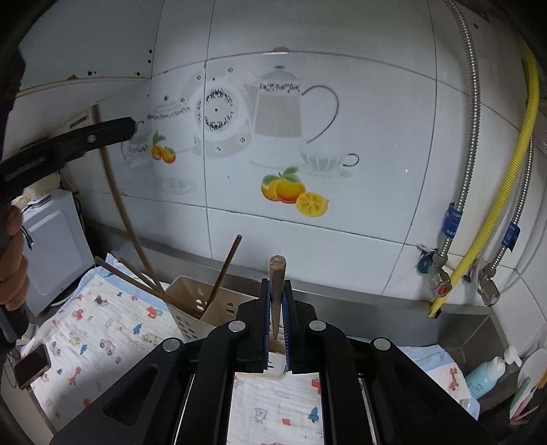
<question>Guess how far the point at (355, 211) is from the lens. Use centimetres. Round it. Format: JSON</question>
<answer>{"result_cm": 28}</answer>
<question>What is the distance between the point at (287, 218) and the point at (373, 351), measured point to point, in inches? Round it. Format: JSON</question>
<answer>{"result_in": 11}</answer>
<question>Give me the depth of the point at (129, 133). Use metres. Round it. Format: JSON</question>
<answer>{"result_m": 0.12}</answer>
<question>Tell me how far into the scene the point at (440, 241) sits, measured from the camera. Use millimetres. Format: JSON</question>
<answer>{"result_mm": 256}</answer>
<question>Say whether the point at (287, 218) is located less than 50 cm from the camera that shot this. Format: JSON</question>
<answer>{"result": true}</answer>
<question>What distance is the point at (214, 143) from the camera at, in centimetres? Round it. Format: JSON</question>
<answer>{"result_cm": 29}</answer>
